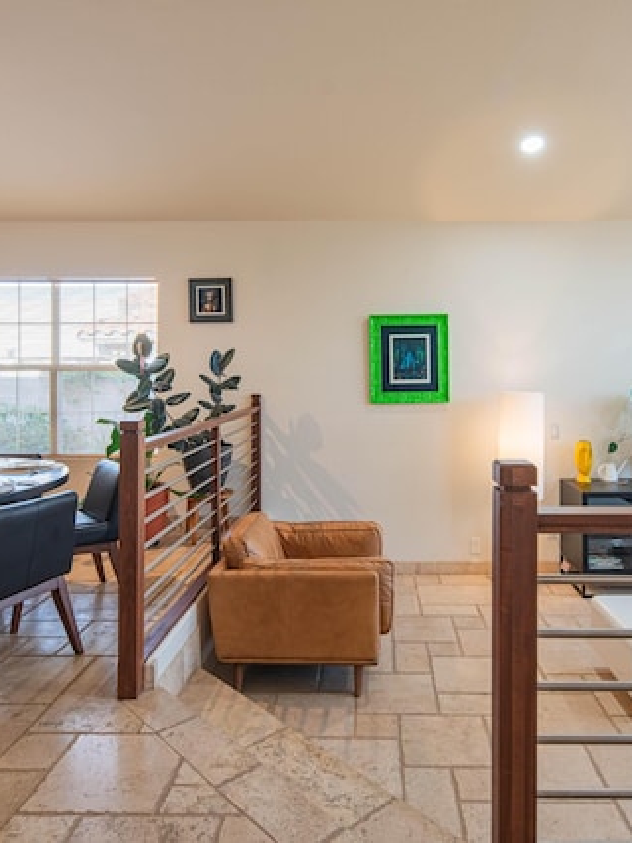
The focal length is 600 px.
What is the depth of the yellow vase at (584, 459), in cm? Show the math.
Endpoints: (583, 440), (583, 484)
True size: about 35.2 cm
Apparent size = 484 - 440 = 44 px
Depth = focal length * true size / apparent size = 600 * 35.2 / 44 = 480.0 cm
